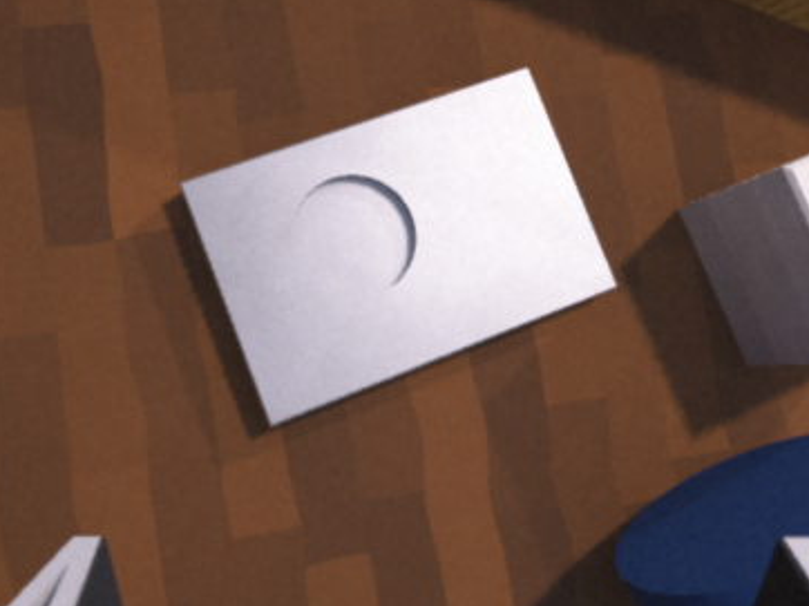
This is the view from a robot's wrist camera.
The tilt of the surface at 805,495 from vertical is 0 degrees.
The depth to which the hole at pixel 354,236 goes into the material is 0.4 centimeters.
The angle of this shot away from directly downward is 12 degrees.
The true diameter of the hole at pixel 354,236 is 3.2 centimeters.
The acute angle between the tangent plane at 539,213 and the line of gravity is 90 degrees.
